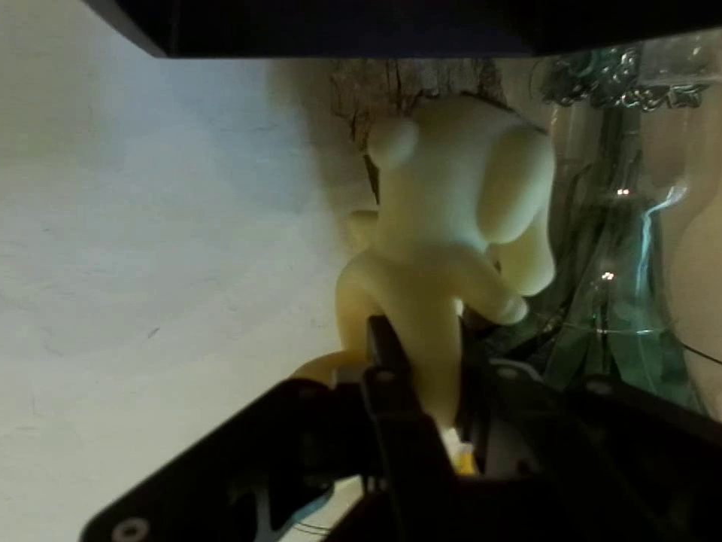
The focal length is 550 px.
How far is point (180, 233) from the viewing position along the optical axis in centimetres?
30.3

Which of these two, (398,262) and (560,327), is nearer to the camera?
(398,262)

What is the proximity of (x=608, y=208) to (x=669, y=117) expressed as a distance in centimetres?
7.2

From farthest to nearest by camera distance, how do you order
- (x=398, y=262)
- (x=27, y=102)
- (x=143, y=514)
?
1. (x=27, y=102)
2. (x=398, y=262)
3. (x=143, y=514)

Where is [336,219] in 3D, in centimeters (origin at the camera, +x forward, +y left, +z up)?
(36.5, 1.7, 3.4)

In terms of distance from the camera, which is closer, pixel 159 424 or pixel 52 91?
pixel 52 91

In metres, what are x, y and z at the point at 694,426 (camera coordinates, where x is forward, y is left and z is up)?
(0.112, -0.064, -0.030)

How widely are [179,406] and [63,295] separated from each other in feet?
0.329

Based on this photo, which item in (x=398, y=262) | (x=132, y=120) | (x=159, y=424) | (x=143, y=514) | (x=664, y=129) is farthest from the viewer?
(x=664, y=129)

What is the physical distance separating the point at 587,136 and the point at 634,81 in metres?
0.047

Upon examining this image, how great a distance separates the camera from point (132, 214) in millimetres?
285

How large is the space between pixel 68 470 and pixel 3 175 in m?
0.166

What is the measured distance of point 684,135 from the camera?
15.81 inches

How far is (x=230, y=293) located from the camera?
332 millimetres

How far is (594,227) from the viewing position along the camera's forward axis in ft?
1.301

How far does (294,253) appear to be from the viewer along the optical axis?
0.352 meters

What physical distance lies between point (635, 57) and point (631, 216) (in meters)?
0.102

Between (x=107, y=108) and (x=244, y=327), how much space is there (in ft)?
0.492

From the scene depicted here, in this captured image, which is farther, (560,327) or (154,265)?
(560,327)

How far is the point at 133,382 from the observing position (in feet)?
1.016

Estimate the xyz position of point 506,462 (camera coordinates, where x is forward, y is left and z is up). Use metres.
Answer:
(0.110, -0.028, -0.037)

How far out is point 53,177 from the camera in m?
0.258

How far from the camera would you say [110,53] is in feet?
0.852
